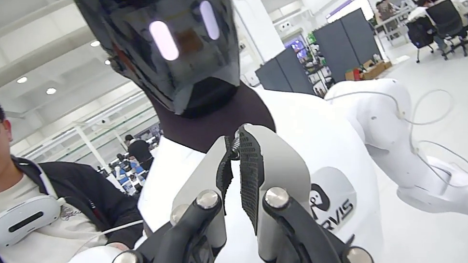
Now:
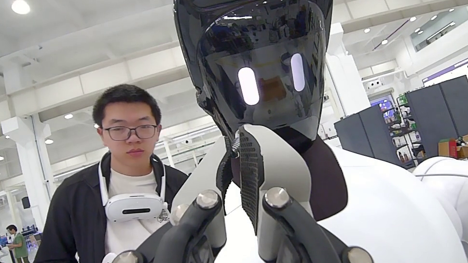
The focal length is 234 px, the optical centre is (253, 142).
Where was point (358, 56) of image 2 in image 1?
out of view
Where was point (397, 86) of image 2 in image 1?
[305, 25]
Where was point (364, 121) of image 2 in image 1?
[281, 64]
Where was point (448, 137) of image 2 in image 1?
[352, 66]
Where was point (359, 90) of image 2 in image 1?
[272, 34]
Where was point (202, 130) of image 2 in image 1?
[118, 104]
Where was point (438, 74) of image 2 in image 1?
[338, 9]
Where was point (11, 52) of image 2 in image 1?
out of view
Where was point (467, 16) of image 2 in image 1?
out of view
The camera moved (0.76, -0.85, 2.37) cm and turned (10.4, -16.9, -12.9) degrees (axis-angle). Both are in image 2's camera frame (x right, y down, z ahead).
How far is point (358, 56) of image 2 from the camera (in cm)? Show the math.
Same point in image 1: out of view, so can't triangulate
Estimated depth: about 618.1 cm
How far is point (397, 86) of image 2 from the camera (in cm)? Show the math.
Same point in image 1: (305, 25)
Lens distortion: too large to triangulate
Estimated depth: about 600.8 cm
